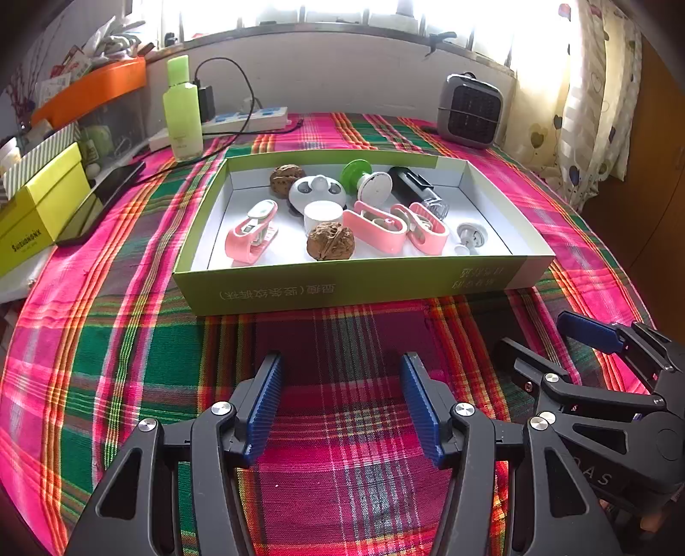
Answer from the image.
I want to know how far the heater @ (470, 110) is from the camera.
33.1cm
What's the depth of the box @ (343, 287) in this frame?
13.2cm
Distance from camera to the point at (419, 96): does it exceed 100cm? Answer yes or no.
no
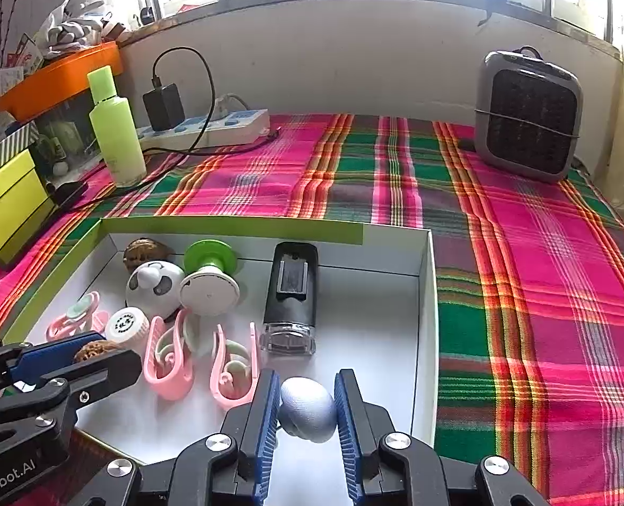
I want to know how far the point at (317, 449) is from the camera.
11.8cm
What's the depth of the point at (146, 434) in this frame?
12.5cm
Distance from camera to the point at (69, 326): does it exceed 6cm? Answer yes or no.
yes
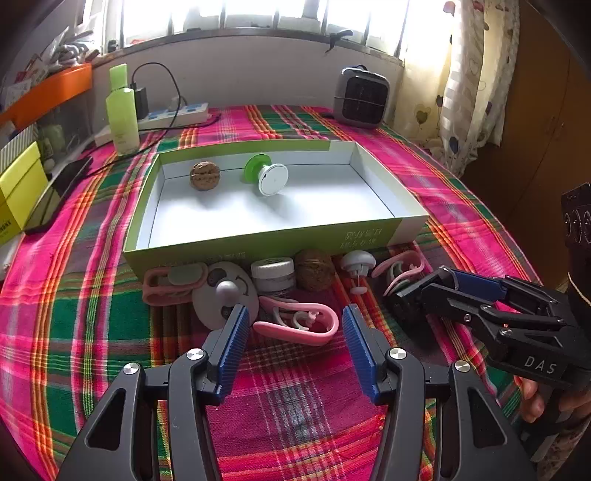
I want to know how far the green-sided open box @ (259, 241) is from the camera.
13.9cm
What's the depth of the green-and-white suction cup @ (268, 176) in this frame?
19.6cm
Distance from camera to the walnut @ (205, 176): does it exceed 8.6cm? Answer yes or no.
yes
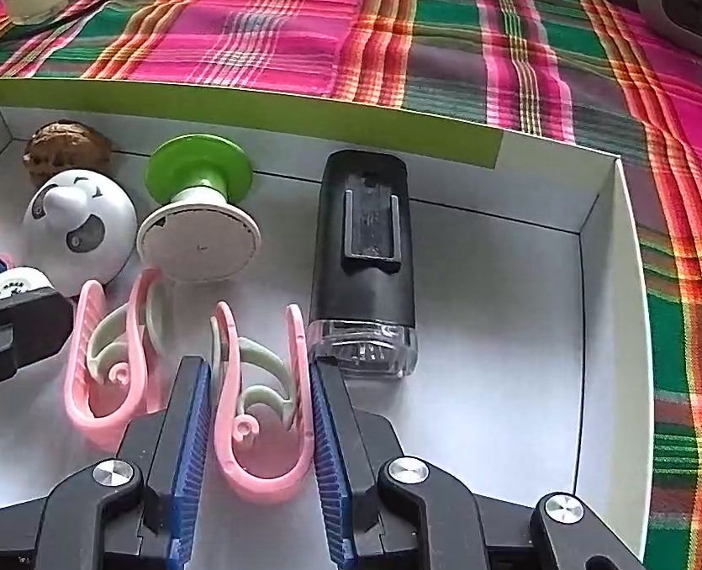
I want to know how far the counter @ (509, 34) is from the camera.
24.7cm
What's the depth of the point at (558, 251) in this frame?
15.8cm
Distance from camera to the point at (120, 473): does it exceed 10cm? Answer yes or no.
no
